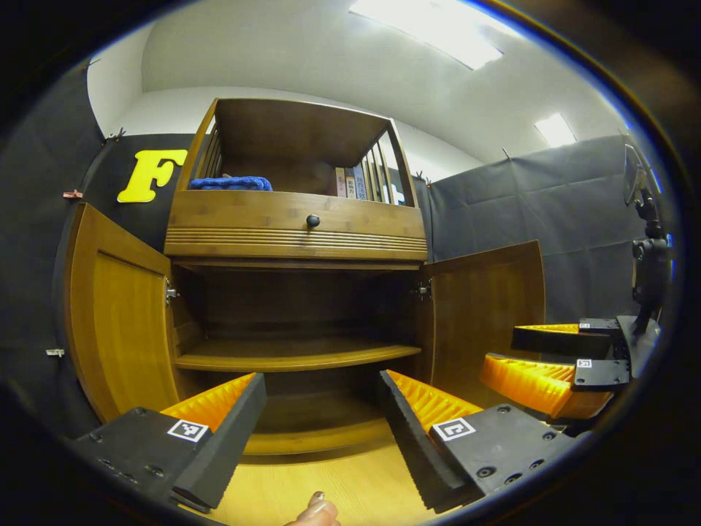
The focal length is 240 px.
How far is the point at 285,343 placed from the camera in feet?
1.917

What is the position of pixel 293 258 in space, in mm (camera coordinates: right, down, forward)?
(-105, -10, 428)

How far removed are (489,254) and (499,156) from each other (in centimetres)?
307.9

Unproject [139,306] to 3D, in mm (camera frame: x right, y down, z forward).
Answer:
(-276, 67, 212)

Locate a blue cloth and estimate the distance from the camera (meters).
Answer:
[230,183], 0.449 meters

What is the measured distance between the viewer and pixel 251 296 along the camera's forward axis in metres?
0.690

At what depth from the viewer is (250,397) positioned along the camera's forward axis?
0.106m

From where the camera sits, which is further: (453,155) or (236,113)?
(453,155)

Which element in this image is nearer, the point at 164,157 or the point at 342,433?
the point at 342,433

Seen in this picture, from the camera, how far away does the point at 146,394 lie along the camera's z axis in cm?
16.4

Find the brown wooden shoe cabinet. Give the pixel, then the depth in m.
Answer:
[292, 234], 0.433 m

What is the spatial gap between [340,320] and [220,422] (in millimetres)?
709

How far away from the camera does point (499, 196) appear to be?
1.057m

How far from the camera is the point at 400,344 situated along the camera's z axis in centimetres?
55.2

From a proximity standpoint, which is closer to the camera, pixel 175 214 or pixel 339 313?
pixel 175 214

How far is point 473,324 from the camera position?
37.8 cm

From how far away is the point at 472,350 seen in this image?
1.211 feet

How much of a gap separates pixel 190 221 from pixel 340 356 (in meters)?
0.440

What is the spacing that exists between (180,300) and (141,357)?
0.731 feet
